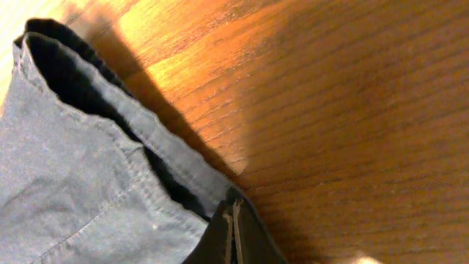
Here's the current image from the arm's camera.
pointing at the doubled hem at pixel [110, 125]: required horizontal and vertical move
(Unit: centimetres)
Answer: Left 6.2 cm, then up 2.4 cm
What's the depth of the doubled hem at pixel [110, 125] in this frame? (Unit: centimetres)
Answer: 12.0 cm
